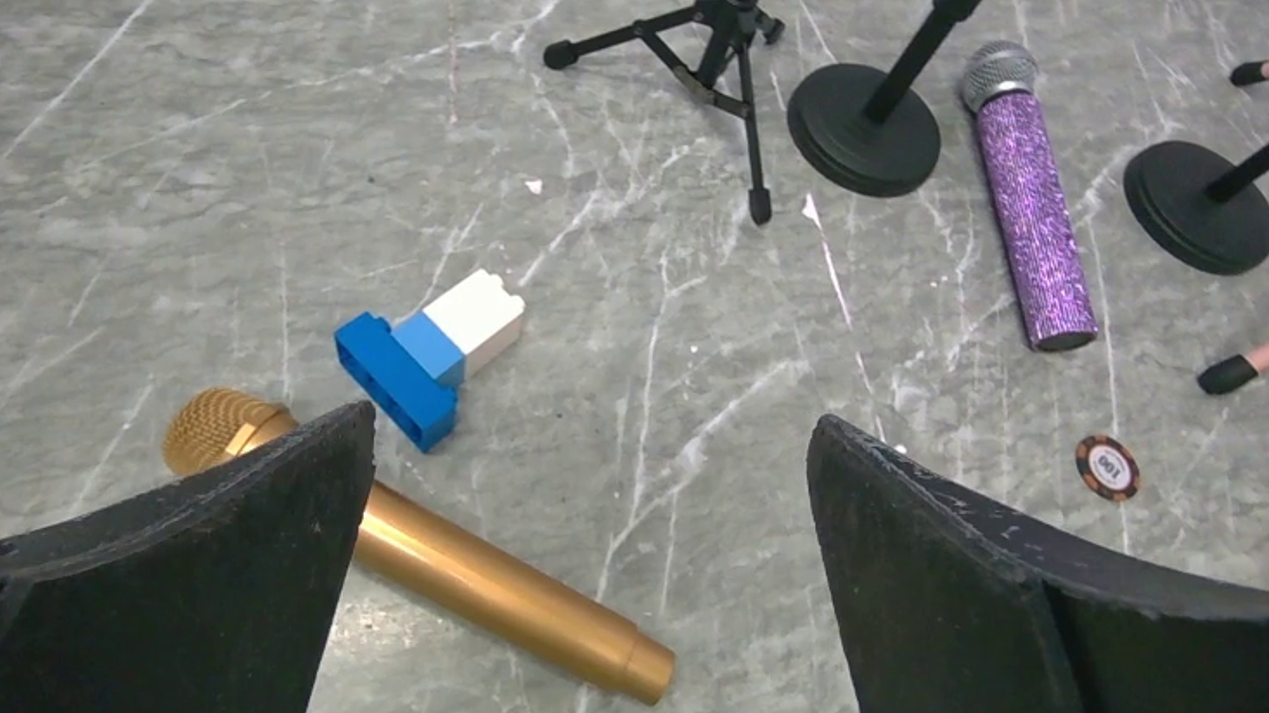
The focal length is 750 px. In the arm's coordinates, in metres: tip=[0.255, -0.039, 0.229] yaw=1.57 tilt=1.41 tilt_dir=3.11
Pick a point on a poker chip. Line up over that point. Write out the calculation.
Poker chip: at (1108, 469)
Where the gripper would land: (509, 597)
Error right in the image ~ 0.345 m
Error up in the image ~ 0.091 m
Image right, in the arm's axes = (cos(yaw), sin(yaw)) = (cos(1.57), sin(1.57)) = (0.001, 1.000)
Image up, in the arm's axes = (-sin(yaw), cos(yaw)) = (-1.000, 0.001)
Move = error right * image right + error up * image up = 0.345 * (0.001, 1.000) + 0.091 * (-1.000, 0.001) = (-0.091, 0.345) m
Target = tip + move = (0.255, -0.039) + (-0.091, 0.345) = (0.164, 0.306) m
Distance to move = sqrt((-0.091)**2 + 0.345**2) = 0.357 m
Lined up before the move (within 0.02 m)? 0.357 >= 0.02, so no
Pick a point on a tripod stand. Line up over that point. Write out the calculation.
Tripod stand: at (726, 11)
Where the gripper would land: (509, 597)
Error right in the image ~ 0.094 m
Error up in the image ~ 0.320 m
Image right, in the arm's axes = (cos(yaw), sin(yaw)) = (cos(1.57), sin(1.57)) = (0.001, 1.000)
Image up, in the arm's axes = (-sin(yaw), cos(yaw)) = (-1.000, 0.001)
Move = error right * image right + error up * image up = 0.094 * (0.001, 1.000) + 0.320 * (-1.000, 0.001) = (-0.320, 0.094) m
Target = tip + move = (0.255, -0.039) + (-0.320, 0.094) = (-0.065, 0.055) m
Distance to move = sqrt((-0.320)**2 + 0.094**2) = 0.334 m
Lined up before the move (within 0.02 m)? 0.334 >= 0.02, so no
